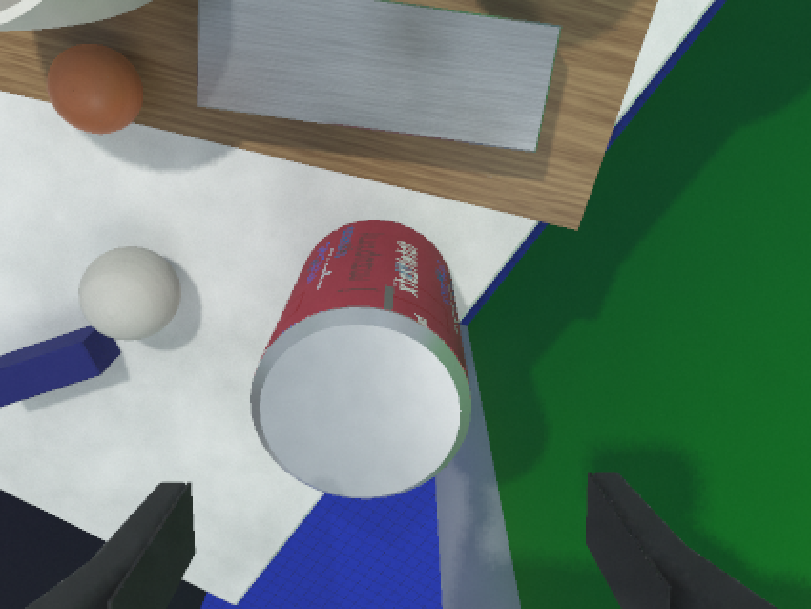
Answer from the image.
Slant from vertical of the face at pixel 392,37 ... 90°
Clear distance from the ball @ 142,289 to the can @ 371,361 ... 5.2 cm
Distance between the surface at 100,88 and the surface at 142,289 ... 8.3 cm
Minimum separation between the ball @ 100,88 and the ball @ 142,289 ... 5.0 cm
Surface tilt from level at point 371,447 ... 0°
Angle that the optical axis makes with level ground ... 67°
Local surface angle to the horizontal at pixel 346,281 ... 90°
